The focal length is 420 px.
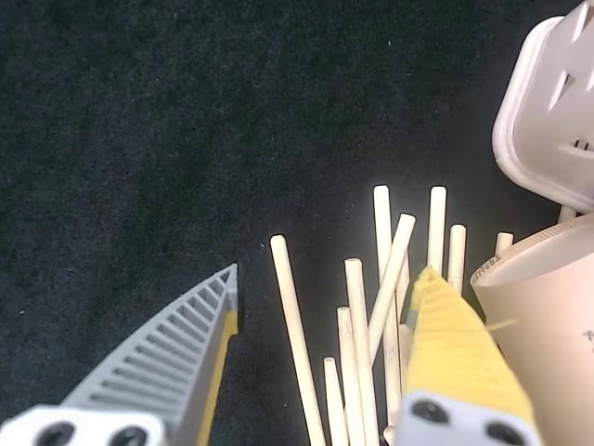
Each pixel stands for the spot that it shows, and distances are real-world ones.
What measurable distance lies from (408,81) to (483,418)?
0.431 ft

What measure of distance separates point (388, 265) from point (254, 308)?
0.06 meters

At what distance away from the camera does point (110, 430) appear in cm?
6.8

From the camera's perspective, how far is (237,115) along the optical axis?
16.8 cm

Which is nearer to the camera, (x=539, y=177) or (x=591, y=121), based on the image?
(x=591, y=121)

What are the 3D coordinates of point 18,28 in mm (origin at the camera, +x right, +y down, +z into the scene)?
(-106, -75, 166)

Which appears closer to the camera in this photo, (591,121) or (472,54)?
(591,121)

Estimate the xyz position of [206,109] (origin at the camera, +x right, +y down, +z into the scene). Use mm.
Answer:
(-32, -43, 168)

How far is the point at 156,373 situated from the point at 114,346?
88mm

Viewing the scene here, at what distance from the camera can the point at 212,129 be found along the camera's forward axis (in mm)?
168

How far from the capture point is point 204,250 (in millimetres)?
165

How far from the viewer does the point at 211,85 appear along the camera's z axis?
0.17m

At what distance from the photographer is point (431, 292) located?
12.9 cm

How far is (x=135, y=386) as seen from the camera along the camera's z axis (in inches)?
3.21

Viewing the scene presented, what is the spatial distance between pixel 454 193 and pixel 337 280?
0.194ft

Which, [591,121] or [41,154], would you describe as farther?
[41,154]

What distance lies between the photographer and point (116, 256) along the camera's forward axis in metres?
0.16

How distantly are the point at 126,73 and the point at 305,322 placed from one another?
12.1 cm

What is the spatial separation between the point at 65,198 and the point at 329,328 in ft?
0.38

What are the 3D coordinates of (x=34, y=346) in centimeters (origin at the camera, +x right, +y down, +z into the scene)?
(-9.5, 4.9, 16.0)

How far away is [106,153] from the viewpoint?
0.17m
